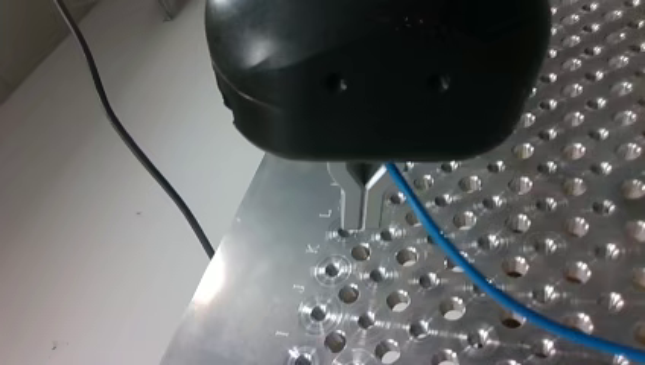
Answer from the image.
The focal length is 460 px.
Estimate the distance between the camera and pixel (382, 317). I need it in cm. Answer: It's roughly 18 cm from the lens.
distance camera the perforated silver metal table seen at (533, 228)
I need it in cm. Answer: 18 cm or so.
If I drew a straight line from pixel (382, 317) to the perforated silver metal table seen at (533, 228), how long would it be? I need it in cm. Answer: Around 7 cm.
